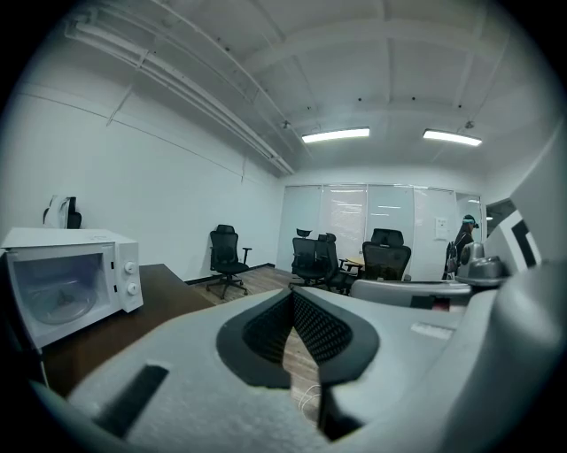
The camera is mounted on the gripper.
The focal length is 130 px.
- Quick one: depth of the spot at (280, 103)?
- 2251 mm
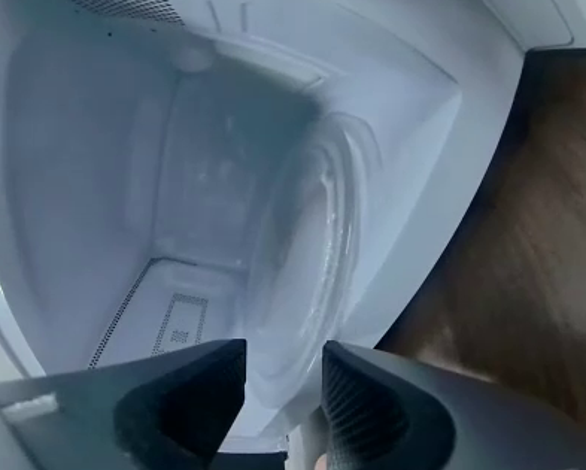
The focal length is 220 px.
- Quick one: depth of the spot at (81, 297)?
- 185 mm
